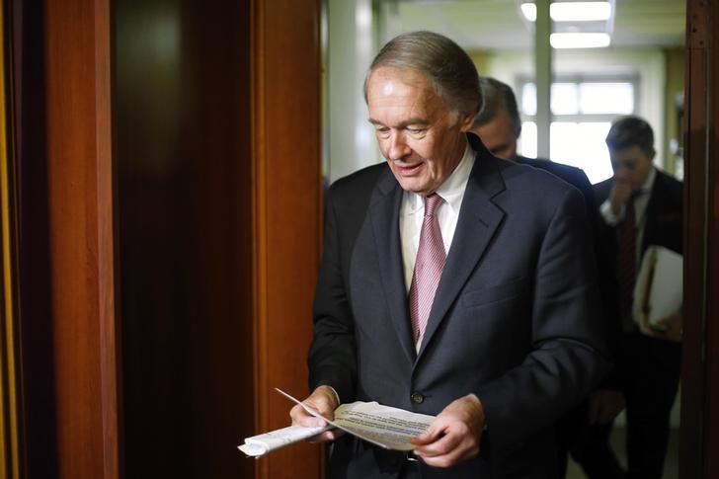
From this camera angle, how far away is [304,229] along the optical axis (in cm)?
231

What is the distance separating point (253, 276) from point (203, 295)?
7.2 inches

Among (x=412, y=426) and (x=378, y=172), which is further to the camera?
(x=378, y=172)

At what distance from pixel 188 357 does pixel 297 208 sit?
0.51 meters

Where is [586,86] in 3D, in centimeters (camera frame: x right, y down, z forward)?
(251, -170, 893)

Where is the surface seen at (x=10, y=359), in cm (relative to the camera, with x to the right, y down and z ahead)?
(-70, 24, 161)

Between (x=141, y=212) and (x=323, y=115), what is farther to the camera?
(x=323, y=115)

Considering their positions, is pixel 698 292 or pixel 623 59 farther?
pixel 623 59

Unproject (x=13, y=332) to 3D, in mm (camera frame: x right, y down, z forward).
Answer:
(-690, 185, 1606)

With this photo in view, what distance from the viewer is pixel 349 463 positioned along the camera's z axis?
5.43 feet

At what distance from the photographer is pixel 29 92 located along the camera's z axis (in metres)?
1.71

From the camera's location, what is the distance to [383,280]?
5.34 ft

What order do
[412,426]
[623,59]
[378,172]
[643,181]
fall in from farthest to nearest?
[623,59], [643,181], [378,172], [412,426]

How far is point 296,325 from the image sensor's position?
234cm

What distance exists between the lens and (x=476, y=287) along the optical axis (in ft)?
5.12

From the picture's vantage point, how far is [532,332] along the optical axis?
5.24 ft

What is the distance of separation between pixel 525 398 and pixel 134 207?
1.00 metres

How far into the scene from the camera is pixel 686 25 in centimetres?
212

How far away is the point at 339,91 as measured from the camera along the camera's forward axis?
110 inches

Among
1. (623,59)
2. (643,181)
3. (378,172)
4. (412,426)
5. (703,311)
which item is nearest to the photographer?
(412,426)

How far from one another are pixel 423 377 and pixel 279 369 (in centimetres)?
86

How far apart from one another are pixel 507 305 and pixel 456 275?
113mm

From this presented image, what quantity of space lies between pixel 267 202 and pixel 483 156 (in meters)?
0.81
